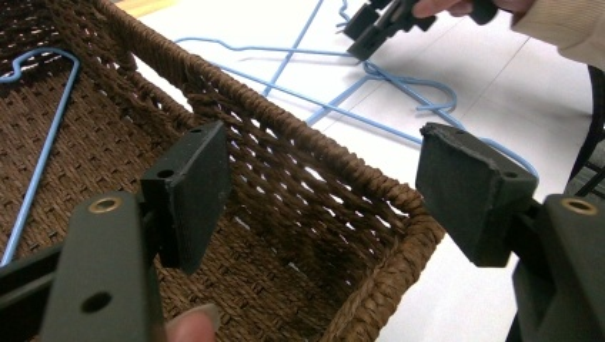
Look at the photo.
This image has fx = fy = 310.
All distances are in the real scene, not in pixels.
Operator: Give me the direct distance from the point at column 571, row 148 to the point at column 42, row 107. Use a full sentence.
Robot: The point at column 571, row 148 and the point at column 42, row 107 sit about 51.1 cm from each other.
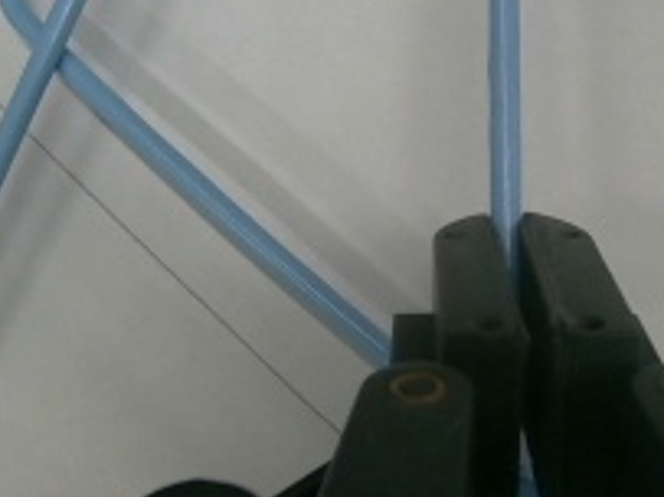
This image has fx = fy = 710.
Operator: Give me the direct distance from the point at column 430, row 76 to the point at column 420, row 67. Use a full sentence.
Robot: The point at column 430, row 76 and the point at column 420, row 67 sit about 0.3 cm from each other.
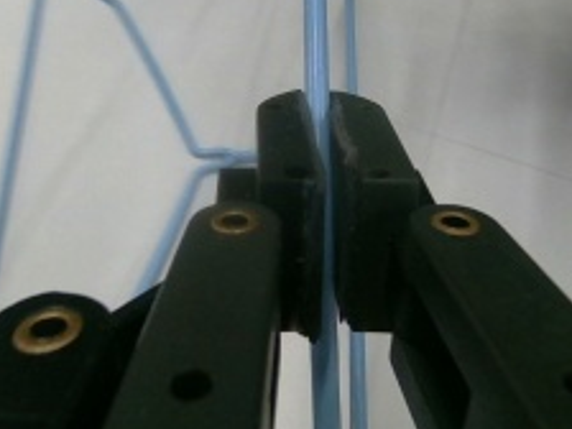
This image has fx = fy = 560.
Operator: Give me the direct distance from the point at column 8, row 85 to the point at column 300, row 238. Use a full sentence.
Robot: The point at column 8, row 85 and the point at column 300, row 238 sit about 27.6 cm from each other.
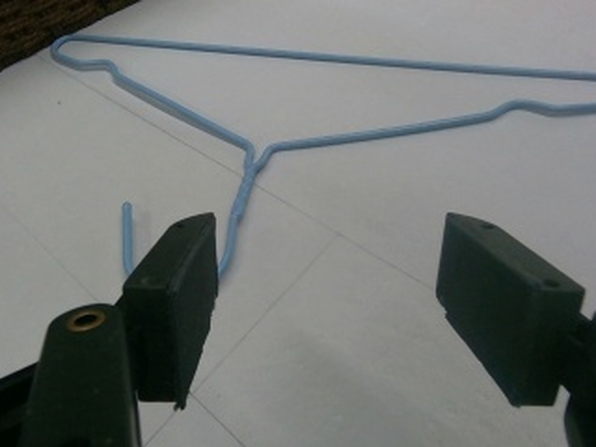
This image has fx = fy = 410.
Operator: Give me the direct distance from the point at column 490, row 297 to the point at column 230, row 356. Use a full sentence.
Robot: The point at column 490, row 297 and the point at column 230, row 356 sit about 10.7 cm from each other.
